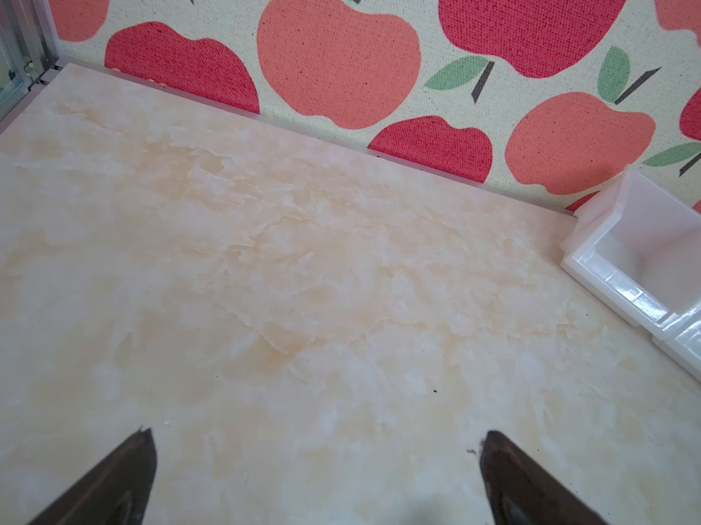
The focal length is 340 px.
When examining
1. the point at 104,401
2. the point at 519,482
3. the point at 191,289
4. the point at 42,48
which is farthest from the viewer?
the point at 42,48

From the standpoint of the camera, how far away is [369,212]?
375 millimetres

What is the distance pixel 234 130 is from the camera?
1.202 ft

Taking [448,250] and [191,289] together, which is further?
[448,250]

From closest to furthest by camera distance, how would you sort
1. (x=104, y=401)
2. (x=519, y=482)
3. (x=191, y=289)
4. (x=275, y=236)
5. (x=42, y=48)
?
(x=519, y=482) → (x=104, y=401) → (x=191, y=289) → (x=275, y=236) → (x=42, y=48)

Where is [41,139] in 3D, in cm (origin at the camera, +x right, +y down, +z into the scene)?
(-27.7, -10.3, 27.2)

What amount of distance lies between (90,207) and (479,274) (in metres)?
0.380

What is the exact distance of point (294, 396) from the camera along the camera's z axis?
0.805 ft

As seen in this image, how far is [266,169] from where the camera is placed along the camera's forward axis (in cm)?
35.4

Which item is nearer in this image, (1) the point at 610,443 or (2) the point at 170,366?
(2) the point at 170,366

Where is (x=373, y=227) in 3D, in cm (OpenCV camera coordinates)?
(2.2, -3.6, 36.6)

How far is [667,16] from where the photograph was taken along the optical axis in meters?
0.372

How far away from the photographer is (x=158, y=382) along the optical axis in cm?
21.6

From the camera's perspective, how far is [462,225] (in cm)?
42.1

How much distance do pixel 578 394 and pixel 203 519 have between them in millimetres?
336

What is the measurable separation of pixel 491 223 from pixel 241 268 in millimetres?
320

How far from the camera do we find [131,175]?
0.948ft

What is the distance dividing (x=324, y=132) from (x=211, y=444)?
36.9 cm

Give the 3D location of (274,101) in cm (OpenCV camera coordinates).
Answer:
(-9.8, -19.2, 41.6)

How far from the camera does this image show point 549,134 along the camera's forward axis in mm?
469

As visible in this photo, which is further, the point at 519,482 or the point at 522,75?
the point at 522,75

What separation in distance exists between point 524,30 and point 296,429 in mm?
431

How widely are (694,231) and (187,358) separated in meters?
0.615
